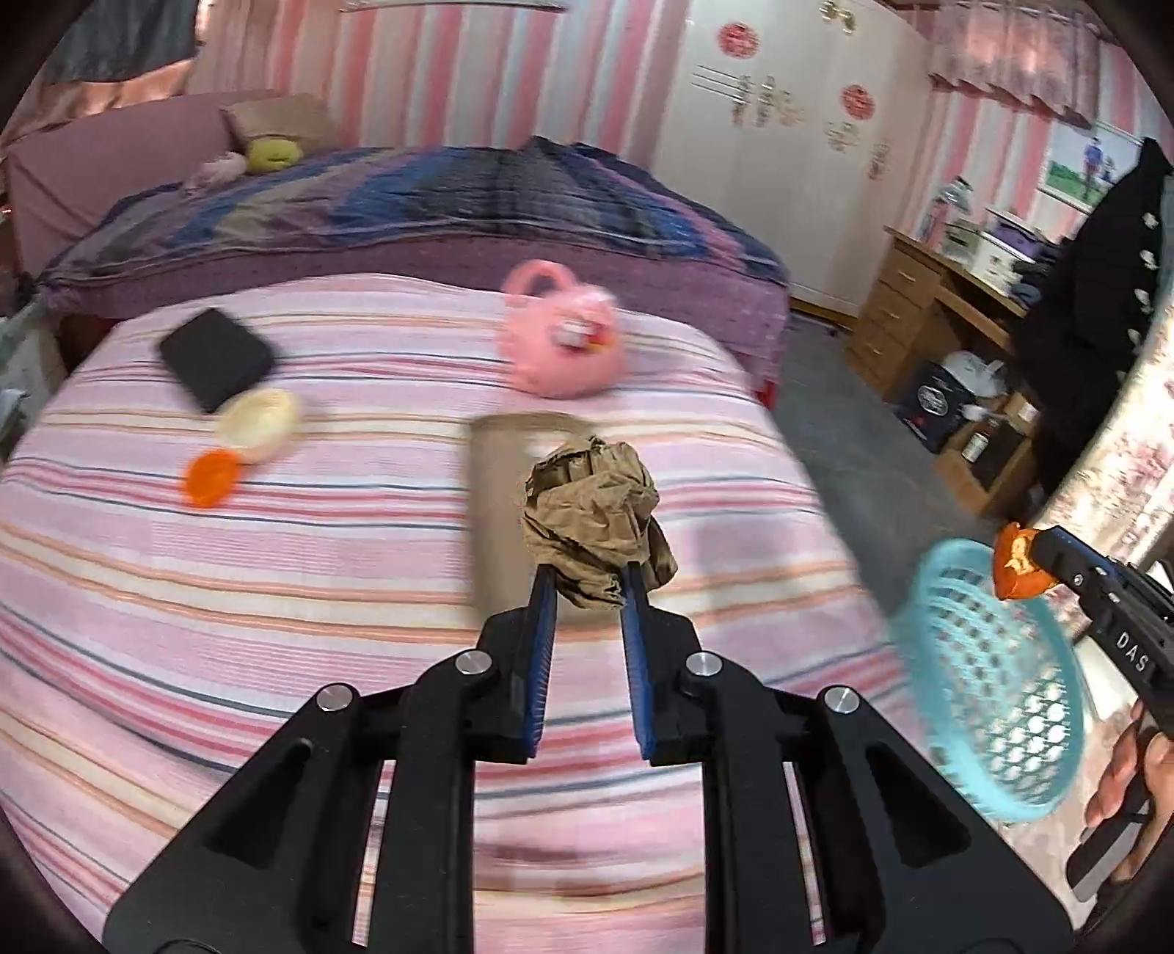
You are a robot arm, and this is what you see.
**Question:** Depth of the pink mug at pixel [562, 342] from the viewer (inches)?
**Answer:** 11.2 in

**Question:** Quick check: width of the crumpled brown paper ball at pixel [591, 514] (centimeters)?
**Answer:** 3.9 cm

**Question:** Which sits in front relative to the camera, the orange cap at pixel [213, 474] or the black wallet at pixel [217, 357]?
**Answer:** the orange cap

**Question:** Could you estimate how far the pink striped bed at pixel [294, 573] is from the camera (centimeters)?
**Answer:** 18.4 cm

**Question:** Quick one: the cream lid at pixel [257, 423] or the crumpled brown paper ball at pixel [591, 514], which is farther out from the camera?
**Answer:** the cream lid

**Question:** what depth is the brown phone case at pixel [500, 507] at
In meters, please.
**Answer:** 0.240 m

